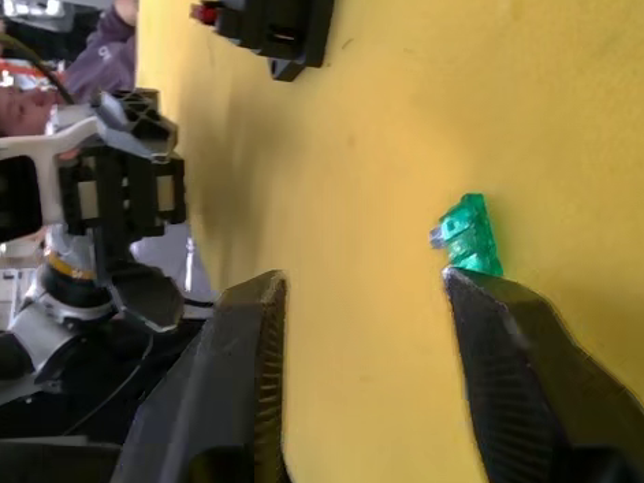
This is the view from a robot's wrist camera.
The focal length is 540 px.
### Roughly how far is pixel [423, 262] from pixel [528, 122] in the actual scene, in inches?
1.7 in

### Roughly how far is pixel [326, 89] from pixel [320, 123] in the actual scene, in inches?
0.4 in

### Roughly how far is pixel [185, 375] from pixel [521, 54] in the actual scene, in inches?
3.3 in

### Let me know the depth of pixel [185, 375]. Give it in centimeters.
6.8 cm

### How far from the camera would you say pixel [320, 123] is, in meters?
0.181 m

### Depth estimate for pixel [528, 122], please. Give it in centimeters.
10.2 cm

